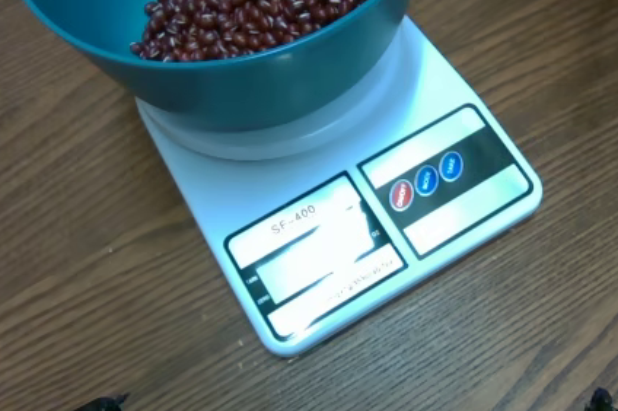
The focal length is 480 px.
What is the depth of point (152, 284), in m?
0.24
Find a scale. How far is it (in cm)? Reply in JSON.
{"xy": [343, 200], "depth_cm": 22.6}
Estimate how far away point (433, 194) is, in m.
0.23
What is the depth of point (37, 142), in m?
0.27
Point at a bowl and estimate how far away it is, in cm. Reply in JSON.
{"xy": [255, 91], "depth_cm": 17.1}
